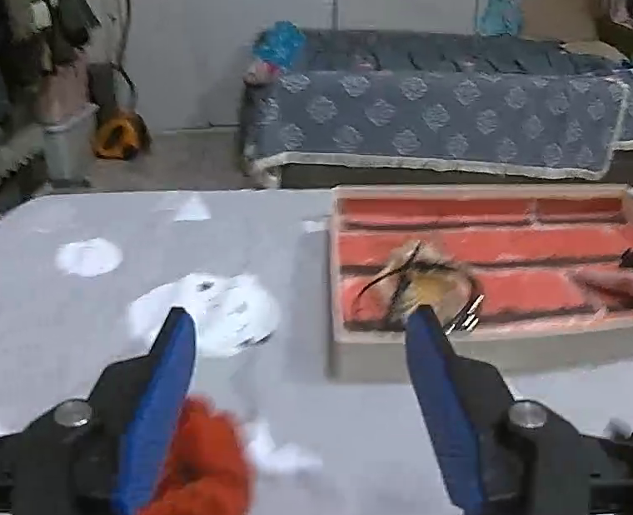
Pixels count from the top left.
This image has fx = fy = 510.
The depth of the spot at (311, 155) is 1.54 meters.
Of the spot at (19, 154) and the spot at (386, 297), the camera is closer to the spot at (386, 297).
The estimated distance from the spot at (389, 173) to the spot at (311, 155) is 0.26 meters.
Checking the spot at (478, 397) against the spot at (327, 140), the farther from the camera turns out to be the spot at (327, 140).
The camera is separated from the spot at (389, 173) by 1.59 meters.
